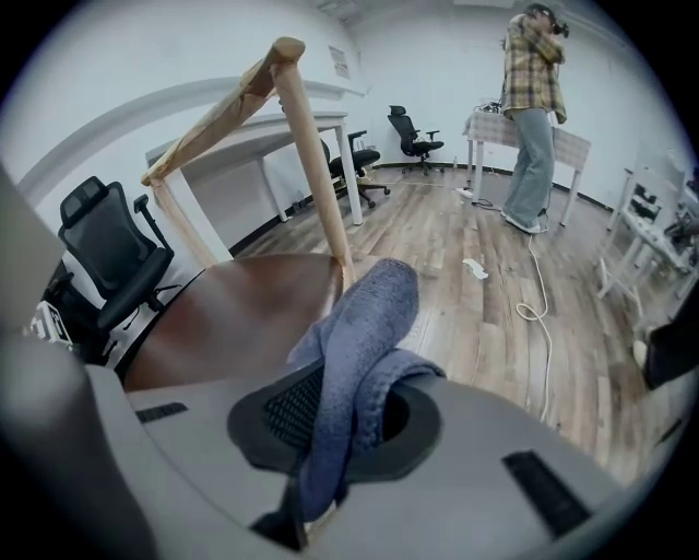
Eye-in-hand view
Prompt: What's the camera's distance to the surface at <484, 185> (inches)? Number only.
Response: 45.1

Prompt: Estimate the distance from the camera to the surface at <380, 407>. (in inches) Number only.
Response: 2.5

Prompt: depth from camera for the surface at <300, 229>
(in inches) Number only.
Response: 55.9

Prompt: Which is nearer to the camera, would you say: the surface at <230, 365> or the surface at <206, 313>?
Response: surface at <230, 365>

